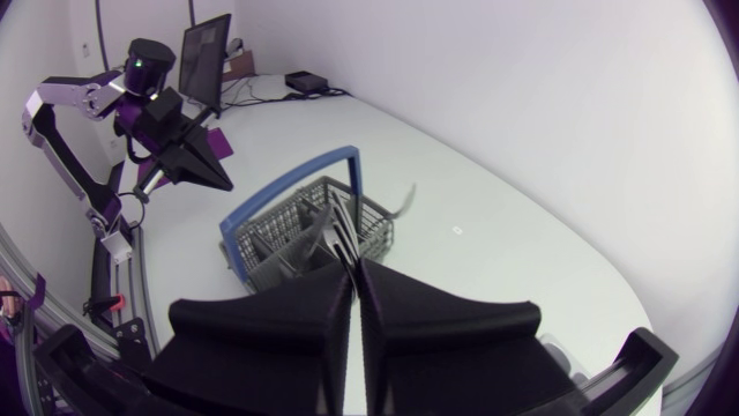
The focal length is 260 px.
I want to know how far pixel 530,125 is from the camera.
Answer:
54.3 cm
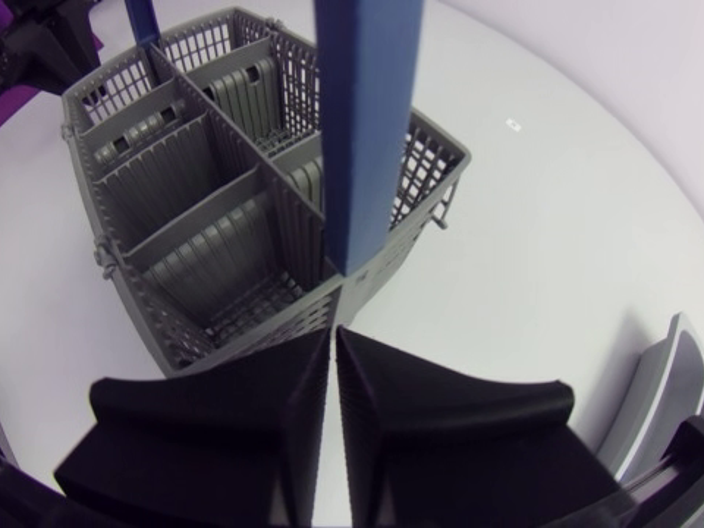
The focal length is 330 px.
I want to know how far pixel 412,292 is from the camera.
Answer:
23.8 cm
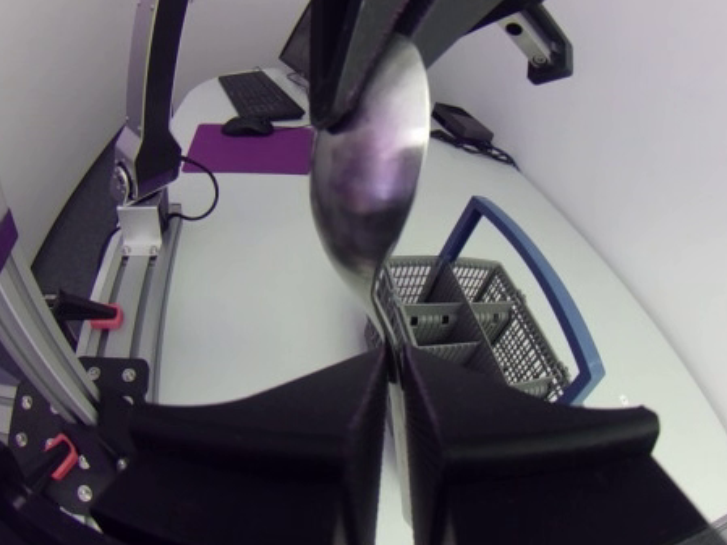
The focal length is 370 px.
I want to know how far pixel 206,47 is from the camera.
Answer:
208.0 cm
